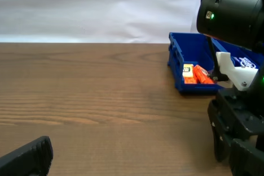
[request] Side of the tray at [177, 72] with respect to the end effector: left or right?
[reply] right
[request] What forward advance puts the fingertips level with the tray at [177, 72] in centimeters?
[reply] 29.4 centimeters
